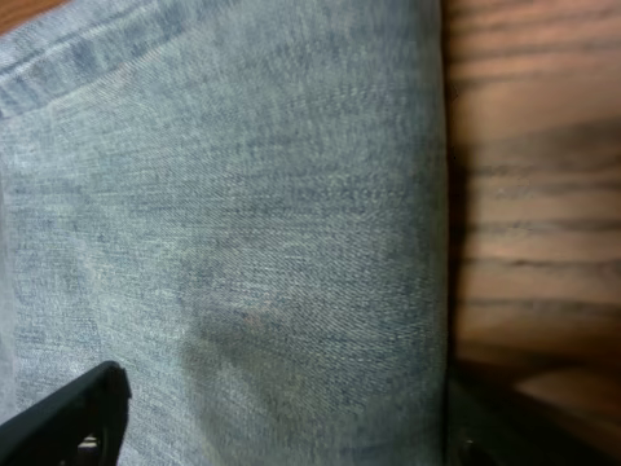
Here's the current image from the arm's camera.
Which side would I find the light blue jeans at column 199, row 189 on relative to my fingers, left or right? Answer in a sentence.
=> Relative to my fingers, the light blue jeans at column 199, row 189 are on my left.
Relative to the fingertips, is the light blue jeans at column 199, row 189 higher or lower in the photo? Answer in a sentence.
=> The light blue jeans at column 199, row 189 is higher in the photo.
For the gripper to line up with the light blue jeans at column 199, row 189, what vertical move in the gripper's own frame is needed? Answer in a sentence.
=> In the gripper frame, the vertical correction needed to align with the light blue jeans at column 199, row 189 is 3.4 centimeters up.
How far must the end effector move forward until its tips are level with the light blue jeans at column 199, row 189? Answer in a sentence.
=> Projected onto the approach axis, the distance from the fingertips to the light blue jeans at column 199, row 189 comes to 3.5 centimeters.
